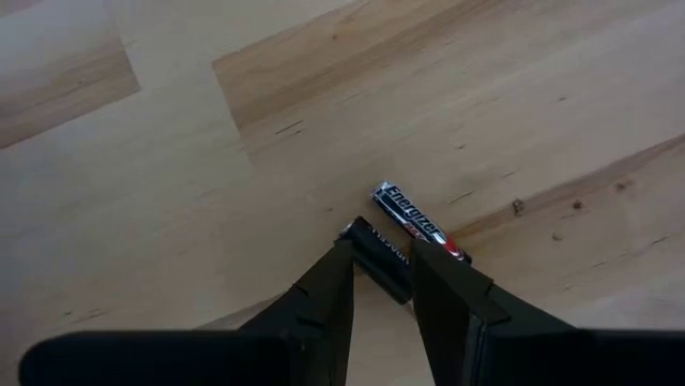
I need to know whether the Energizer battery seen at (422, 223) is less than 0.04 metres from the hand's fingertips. Yes.
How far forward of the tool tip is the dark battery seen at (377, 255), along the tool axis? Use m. 0.013 metres.
